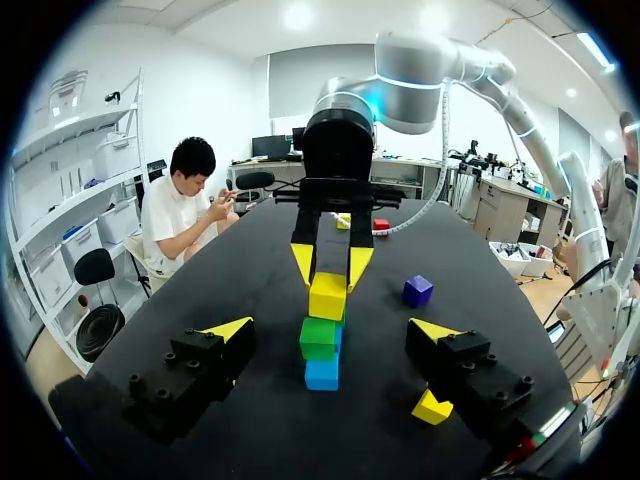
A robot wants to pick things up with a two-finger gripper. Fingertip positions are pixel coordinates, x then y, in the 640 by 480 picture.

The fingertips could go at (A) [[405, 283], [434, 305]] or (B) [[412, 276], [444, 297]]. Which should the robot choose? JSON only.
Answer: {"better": "A", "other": "misses"}

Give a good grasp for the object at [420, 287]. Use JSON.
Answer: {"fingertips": [[399, 284], [433, 307]]}

